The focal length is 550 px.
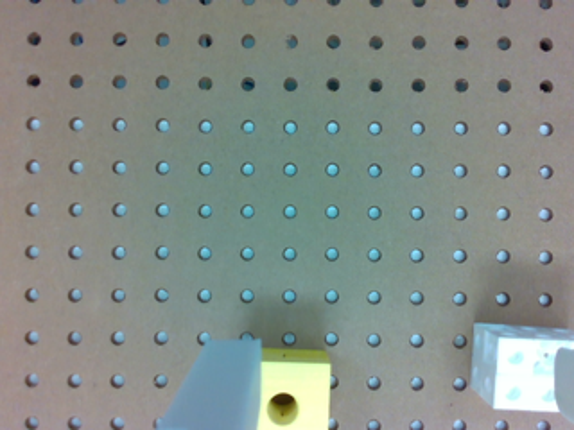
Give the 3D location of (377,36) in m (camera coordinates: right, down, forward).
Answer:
(0.052, -0.104, 0.324)

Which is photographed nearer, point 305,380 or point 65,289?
point 305,380

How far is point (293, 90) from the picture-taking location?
1.081ft

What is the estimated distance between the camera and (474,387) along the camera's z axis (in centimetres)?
31.7

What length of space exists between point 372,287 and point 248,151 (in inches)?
4.27

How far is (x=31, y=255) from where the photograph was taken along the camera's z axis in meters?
0.324

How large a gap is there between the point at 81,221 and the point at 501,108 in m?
0.254

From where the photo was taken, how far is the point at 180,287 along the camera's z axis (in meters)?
0.324

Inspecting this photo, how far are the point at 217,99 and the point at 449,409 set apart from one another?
0.227m

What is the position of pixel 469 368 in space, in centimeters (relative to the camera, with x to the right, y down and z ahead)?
(10.5, 9.0, 32.4)

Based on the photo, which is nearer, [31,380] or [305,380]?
[305,380]

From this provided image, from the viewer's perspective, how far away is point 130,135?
324 millimetres

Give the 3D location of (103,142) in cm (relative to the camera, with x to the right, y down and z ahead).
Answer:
(-10.9, -4.2, 32.4)

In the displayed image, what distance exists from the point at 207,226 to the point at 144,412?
0.115 m

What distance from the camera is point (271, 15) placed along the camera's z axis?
12.75 inches

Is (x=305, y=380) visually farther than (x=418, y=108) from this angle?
No

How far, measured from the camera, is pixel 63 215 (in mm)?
324

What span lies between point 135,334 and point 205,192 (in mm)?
93

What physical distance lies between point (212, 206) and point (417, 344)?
0.146 m

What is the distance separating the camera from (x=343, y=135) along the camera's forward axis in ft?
1.063

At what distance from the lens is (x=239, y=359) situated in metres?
0.131
